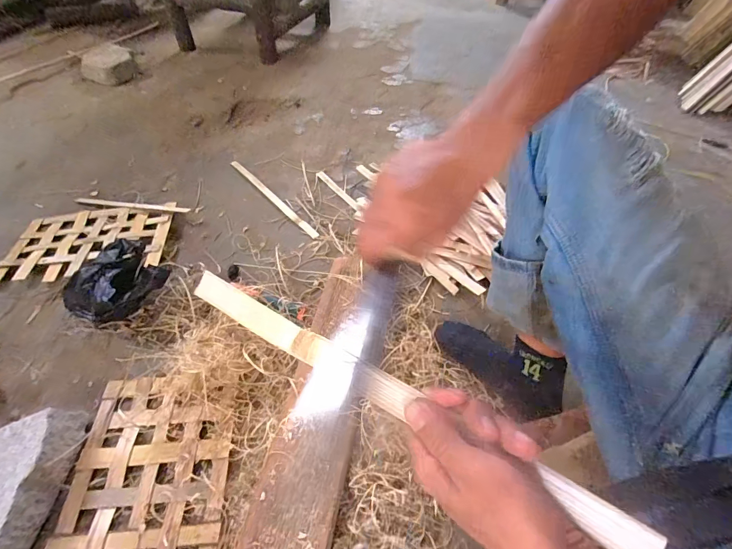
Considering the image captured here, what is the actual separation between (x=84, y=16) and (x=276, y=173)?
1778 mm

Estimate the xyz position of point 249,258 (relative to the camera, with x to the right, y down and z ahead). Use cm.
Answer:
(-26.4, -3.6, 83.1)

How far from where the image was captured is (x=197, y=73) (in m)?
1.774

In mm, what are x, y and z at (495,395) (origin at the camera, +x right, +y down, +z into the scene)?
(212, 199, 619)

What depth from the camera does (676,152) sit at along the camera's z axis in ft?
3.655

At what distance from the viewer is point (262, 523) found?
47.8cm

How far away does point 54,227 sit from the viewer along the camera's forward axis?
34.18 inches

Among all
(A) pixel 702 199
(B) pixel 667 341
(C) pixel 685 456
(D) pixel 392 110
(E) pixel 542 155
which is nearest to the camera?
(C) pixel 685 456

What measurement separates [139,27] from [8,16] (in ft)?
1.808

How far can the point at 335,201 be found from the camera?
0.969m

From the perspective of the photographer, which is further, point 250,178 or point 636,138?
point 250,178

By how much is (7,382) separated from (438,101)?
145.3 cm

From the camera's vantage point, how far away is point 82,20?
1841 millimetres

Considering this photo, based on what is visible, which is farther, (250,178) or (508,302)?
(250,178)

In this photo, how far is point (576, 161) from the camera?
392 millimetres

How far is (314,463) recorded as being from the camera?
1.728 feet

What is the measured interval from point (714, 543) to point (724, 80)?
4.905ft

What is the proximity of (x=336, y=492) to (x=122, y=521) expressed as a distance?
0.987 feet

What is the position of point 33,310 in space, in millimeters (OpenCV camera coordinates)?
(-699, 76, 758)

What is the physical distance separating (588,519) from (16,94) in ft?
7.052

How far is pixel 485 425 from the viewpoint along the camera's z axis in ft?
0.772

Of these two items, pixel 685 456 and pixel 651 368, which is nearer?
pixel 685 456

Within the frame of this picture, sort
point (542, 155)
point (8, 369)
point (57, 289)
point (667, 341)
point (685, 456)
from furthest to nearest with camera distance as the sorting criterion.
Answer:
point (57, 289) > point (8, 369) > point (542, 155) > point (667, 341) > point (685, 456)
